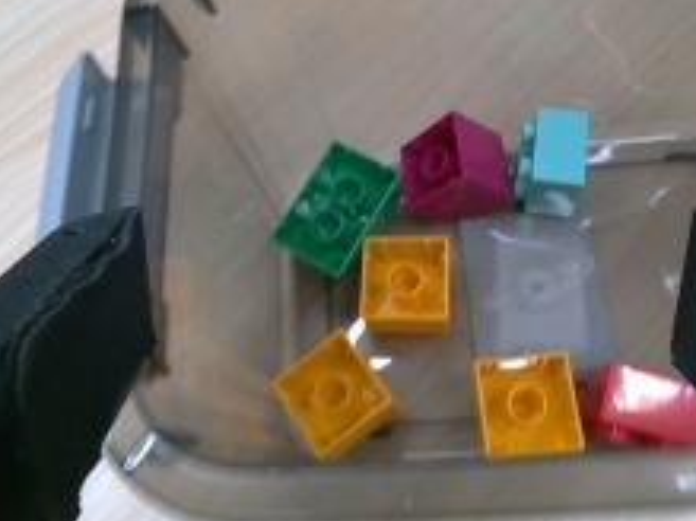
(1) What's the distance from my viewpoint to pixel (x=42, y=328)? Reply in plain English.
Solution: Its depth is about 0.070 meters.
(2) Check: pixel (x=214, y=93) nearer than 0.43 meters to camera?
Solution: yes
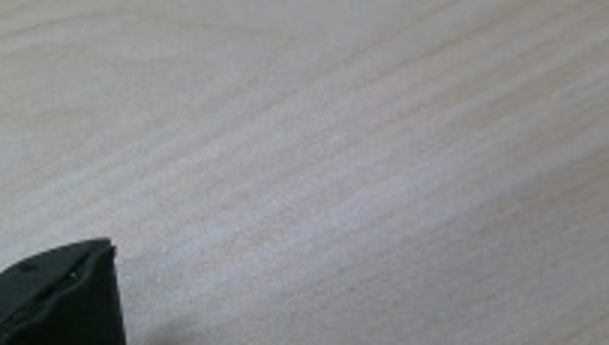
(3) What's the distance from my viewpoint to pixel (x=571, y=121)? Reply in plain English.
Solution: Its depth is about 0.112 meters.
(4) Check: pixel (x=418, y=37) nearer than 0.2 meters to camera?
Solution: yes
